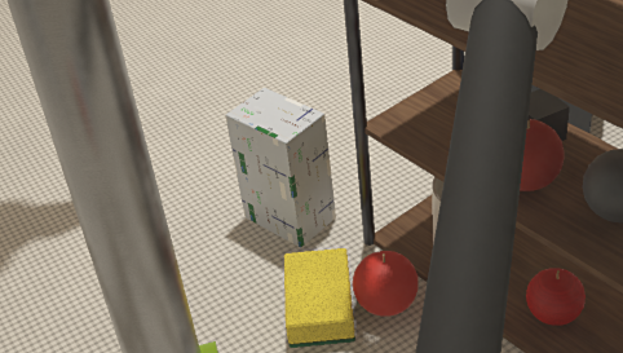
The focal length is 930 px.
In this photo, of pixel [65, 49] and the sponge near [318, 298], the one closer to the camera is pixel [65, 49].
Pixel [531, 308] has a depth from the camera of 961 millimeters.
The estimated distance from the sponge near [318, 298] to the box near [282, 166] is 153 millimeters.
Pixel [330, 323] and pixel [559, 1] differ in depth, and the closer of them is pixel [559, 1].
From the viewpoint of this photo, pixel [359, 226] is 1131 millimeters away.
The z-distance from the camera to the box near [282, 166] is 1040 millimeters.
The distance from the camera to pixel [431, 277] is 484 millimeters.
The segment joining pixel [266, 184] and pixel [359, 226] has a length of 131 millimeters.
